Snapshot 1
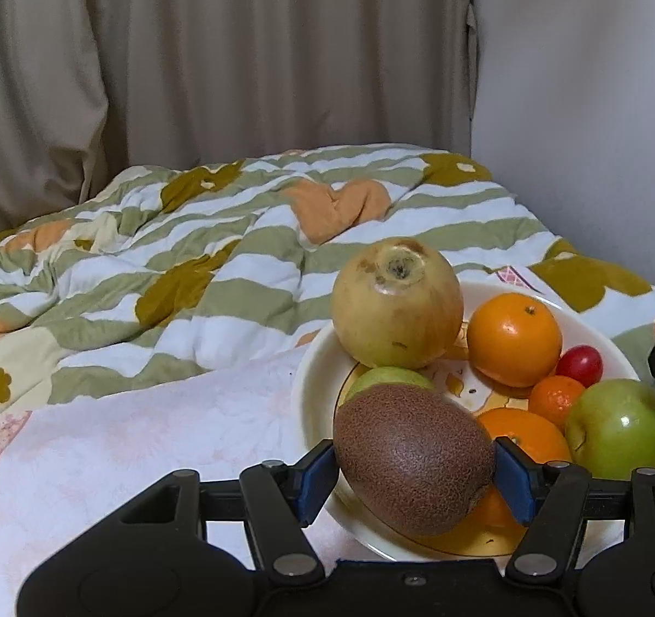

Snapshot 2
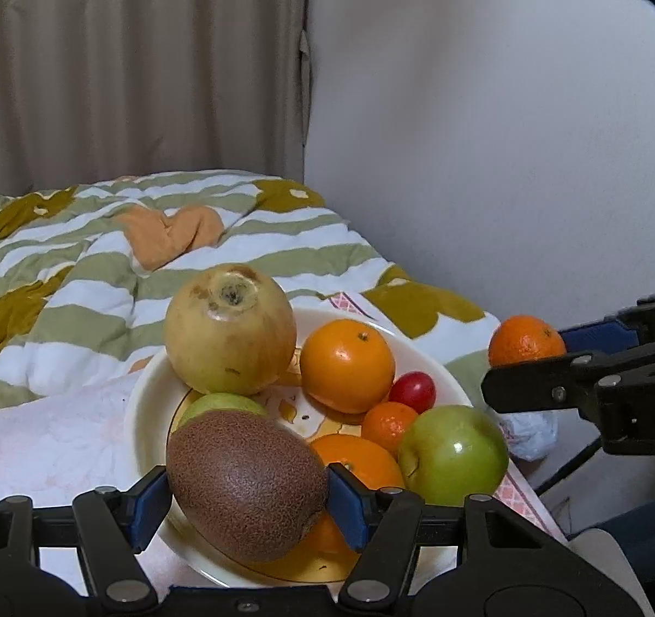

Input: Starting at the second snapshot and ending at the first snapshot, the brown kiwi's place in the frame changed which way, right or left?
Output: right
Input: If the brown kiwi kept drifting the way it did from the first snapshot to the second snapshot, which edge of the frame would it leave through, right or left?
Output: left
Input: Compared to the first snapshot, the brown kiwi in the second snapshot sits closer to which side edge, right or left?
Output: left
